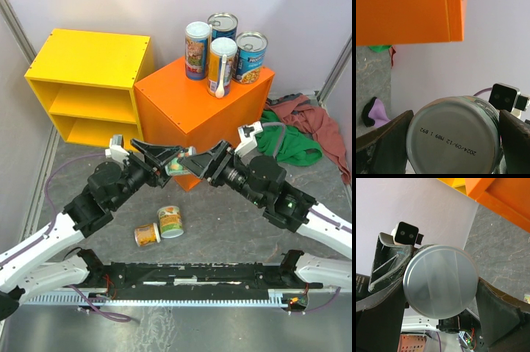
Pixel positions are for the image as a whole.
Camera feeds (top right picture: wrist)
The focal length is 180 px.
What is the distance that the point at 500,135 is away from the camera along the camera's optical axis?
5.18 inches

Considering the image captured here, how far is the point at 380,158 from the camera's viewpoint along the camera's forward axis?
0.089 m

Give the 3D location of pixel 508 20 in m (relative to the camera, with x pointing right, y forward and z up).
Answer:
(0.284, 0.743, 0.290)

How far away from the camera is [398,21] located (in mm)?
158

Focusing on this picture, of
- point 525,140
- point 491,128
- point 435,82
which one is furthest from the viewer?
point 435,82

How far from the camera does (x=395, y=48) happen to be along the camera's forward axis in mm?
807

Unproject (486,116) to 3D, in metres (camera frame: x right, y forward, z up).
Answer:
(0.029, 0.112, -0.020)

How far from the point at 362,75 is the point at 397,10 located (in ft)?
1.604

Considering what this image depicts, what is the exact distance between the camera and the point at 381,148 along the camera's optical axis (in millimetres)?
89

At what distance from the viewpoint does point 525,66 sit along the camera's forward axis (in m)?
0.722

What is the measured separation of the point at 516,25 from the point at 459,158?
0.763m

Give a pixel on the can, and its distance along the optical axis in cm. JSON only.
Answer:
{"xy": [453, 145], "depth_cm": 11.2}

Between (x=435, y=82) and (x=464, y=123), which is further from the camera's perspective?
(x=435, y=82)

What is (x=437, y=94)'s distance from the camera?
79.9 cm

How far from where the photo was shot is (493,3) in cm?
75.9

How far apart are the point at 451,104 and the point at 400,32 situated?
0.298 feet
